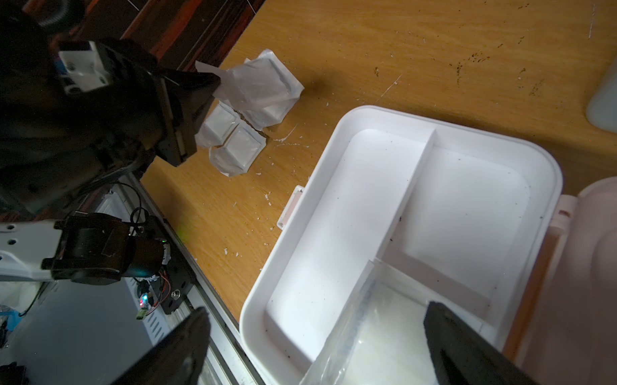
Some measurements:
**Question:** What depth does the camera see point [293, 123] at in cm? Return JSON.
**Answer:** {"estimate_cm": 40.6}

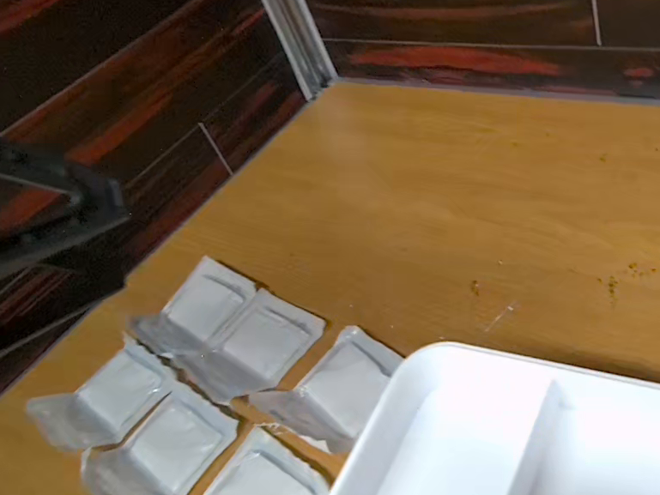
**Question:** What depth does the camera see point [11, 424] at in cm? Return JSON.
**Answer:** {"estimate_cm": 62.2}

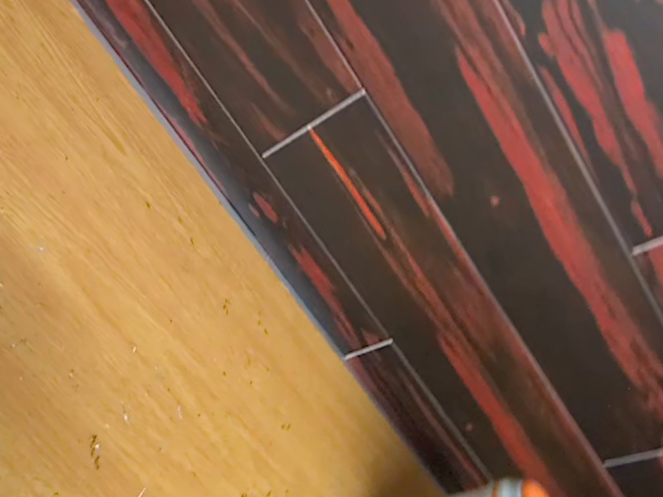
**Question:** What depth does the camera see point [166, 114] at in cm? Return JSON.
**Answer:** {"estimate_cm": 58.2}

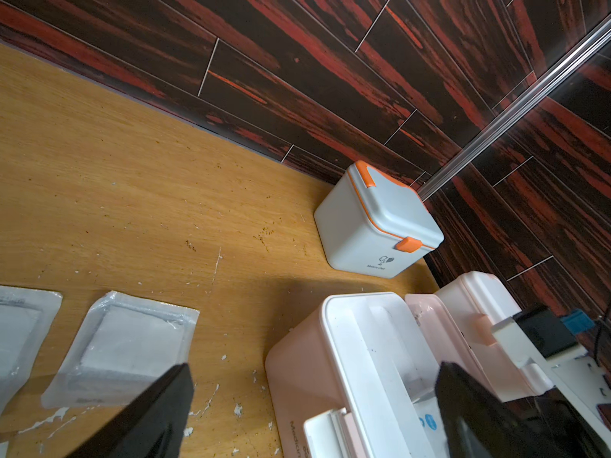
**Question:** What depth does the camera see point [369, 52] at in cm? Return JSON.
**Answer:** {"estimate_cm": 50.7}

